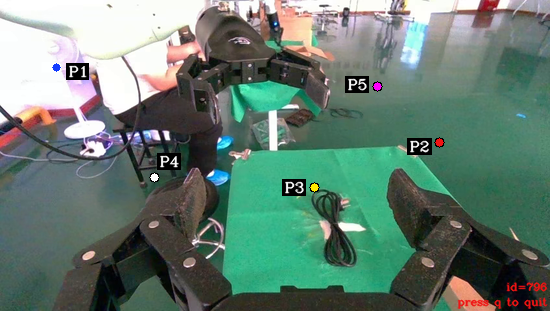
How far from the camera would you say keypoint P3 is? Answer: 0.80 meters
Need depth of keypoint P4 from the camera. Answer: 2.18 meters
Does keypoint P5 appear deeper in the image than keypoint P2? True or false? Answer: true
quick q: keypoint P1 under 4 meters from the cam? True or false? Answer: true
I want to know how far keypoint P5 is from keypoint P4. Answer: 2.71 meters
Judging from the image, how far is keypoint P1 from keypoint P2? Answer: 3.37 meters
